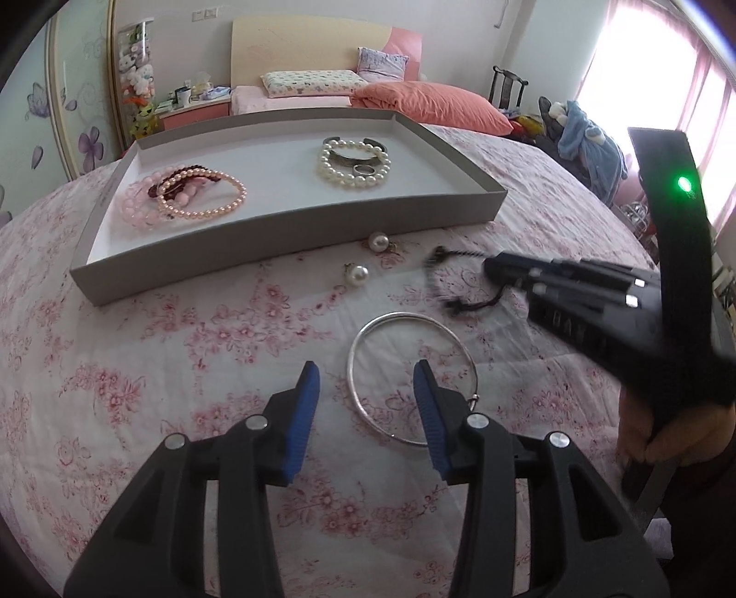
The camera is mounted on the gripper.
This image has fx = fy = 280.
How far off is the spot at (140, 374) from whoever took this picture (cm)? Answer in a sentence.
Seen from the camera, the spot at (140, 374) lies at a depth of 10.6 cm.
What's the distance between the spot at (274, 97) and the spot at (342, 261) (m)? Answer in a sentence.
The segment joining the spot at (274, 97) and the spot at (342, 261) has a length of 1.667 m.
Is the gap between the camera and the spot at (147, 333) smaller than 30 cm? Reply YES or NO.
YES
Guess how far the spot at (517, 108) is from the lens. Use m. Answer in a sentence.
Along the camera's viewing axis, the spot at (517, 108) is 1.839 m out.
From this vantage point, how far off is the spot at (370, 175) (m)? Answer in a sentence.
The spot at (370, 175) appears at a camera distance of 0.233 m.
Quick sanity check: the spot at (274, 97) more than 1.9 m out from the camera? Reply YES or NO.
NO
